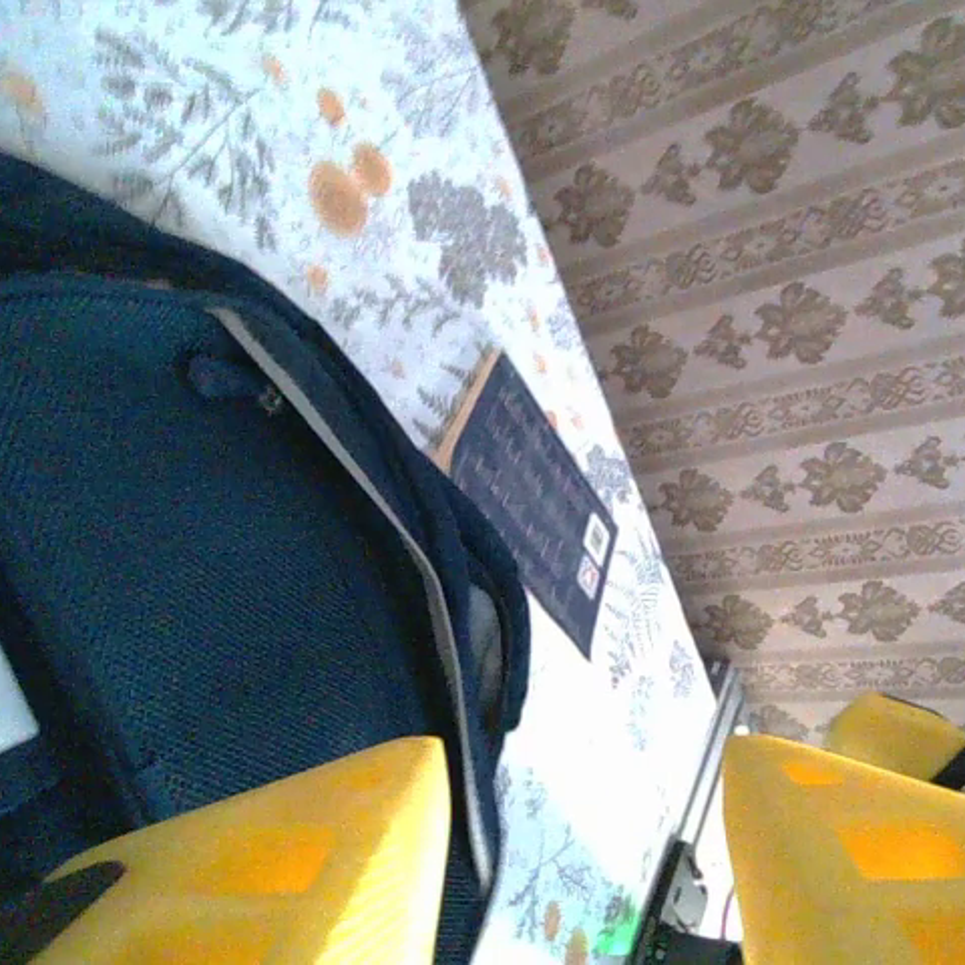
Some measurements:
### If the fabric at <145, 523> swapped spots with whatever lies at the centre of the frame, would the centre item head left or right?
left

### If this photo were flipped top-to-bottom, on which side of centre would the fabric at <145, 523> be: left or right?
left

